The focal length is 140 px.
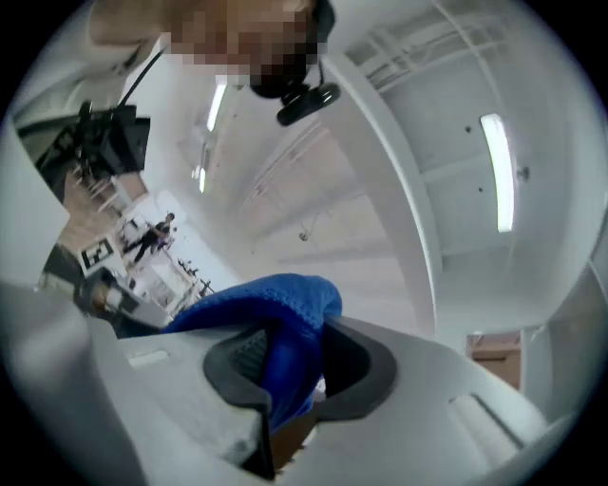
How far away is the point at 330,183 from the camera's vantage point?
2.48 m

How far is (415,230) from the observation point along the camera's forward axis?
29.73 inches

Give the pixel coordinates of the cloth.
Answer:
(275, 313)

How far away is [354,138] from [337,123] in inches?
4.66

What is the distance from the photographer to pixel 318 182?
258.2 cm

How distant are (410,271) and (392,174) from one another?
745mm

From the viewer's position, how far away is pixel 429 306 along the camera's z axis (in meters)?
1.04

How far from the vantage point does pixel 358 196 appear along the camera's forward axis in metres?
2.37

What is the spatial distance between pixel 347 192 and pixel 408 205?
1.86m

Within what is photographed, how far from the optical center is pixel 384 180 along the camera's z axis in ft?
2.26

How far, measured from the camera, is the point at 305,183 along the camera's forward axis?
8.971ft

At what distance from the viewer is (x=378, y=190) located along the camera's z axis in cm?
73.7

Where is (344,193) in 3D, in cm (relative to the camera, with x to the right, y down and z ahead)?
(71.1, -88.8, 245.4)

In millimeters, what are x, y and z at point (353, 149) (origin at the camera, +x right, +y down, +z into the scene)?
(261, -496, 664)
